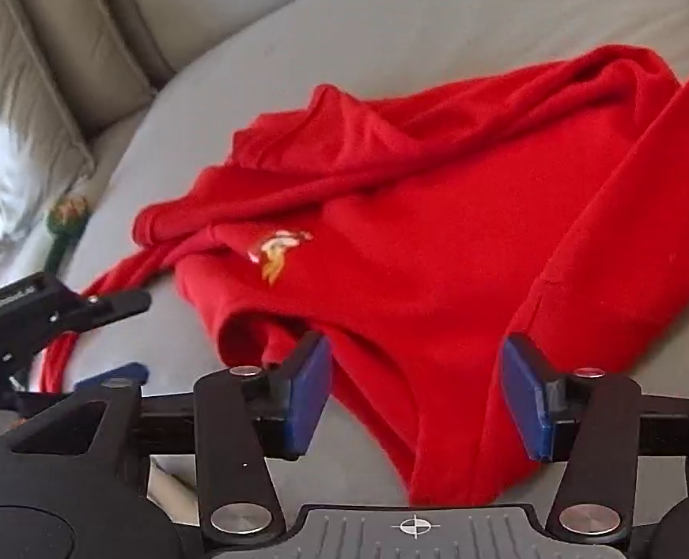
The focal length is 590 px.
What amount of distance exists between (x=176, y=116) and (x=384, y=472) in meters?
0.624

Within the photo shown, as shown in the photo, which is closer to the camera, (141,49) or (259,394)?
(259,394)

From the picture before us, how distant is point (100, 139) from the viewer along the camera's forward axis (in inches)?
38.77

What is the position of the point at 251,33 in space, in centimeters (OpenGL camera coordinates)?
(-13.1, 32.3, -73.6)

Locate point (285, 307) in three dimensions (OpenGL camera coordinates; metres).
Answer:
(-0.032, -0.015, -0.318)

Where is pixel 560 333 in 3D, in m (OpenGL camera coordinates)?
(0.081, -0.022, -0.214)

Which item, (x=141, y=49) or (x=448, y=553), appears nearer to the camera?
(x=448, y=553)

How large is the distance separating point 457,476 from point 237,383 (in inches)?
5.20

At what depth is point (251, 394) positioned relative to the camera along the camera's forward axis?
100 millimetres

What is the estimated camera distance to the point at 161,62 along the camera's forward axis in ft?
3.115

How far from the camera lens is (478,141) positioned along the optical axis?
0.325 meters

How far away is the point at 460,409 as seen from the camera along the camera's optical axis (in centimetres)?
24.1

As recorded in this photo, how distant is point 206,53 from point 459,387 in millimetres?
738

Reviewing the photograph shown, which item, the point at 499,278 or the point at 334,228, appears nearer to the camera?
the point at 499,278

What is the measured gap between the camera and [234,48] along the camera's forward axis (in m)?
0.743

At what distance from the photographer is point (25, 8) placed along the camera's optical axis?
87.1 centimetres

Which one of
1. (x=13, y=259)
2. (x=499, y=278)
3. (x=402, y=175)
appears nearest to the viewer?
(x=499, y=278)

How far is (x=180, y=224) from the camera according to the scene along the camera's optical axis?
18.56 inches

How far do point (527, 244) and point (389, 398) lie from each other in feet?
0.319

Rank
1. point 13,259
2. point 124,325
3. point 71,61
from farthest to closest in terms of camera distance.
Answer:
point 13,259 > point 71,61 > point 124,325

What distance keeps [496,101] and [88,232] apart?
61.5 cm

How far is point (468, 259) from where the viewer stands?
0.290 m

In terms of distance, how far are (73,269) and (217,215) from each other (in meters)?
0.379
